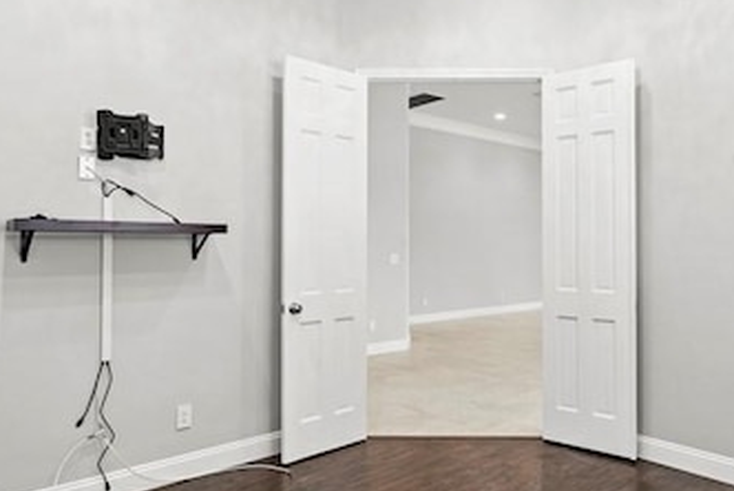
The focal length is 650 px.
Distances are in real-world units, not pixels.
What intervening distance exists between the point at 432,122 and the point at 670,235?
6671mm

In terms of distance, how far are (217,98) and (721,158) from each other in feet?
8.79

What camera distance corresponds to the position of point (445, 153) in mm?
9995

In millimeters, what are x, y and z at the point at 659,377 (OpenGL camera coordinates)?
(1640, -735, -3389)

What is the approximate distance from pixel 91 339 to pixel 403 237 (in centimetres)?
508

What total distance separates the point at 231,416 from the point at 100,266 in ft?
3.48

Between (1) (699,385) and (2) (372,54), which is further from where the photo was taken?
(2) (372,54)

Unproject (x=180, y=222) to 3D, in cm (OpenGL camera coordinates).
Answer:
(-91, 11, -345)

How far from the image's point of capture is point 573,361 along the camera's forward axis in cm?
369

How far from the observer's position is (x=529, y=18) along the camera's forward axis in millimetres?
3920

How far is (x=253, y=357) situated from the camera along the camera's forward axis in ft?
12.4

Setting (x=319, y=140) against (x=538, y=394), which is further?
(x=538, y=394)

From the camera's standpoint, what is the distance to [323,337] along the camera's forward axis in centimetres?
384

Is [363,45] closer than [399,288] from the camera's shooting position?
Yes

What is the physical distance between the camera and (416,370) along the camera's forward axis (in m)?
6.30

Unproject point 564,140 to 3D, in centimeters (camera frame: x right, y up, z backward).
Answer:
(119, 63, -375)

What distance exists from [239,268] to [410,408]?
6.06ft

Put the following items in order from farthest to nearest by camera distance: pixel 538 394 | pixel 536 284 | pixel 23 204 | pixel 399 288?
pixel 536 284, pixel 399 288, pixel 538 394, pixel 23 204

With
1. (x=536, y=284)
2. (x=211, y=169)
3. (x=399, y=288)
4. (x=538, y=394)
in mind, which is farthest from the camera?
(x=536, y=284)

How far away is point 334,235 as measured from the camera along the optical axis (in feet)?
12.8

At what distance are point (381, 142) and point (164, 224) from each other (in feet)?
15.3

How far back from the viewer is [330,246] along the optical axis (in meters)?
3.88

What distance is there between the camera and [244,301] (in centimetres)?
374
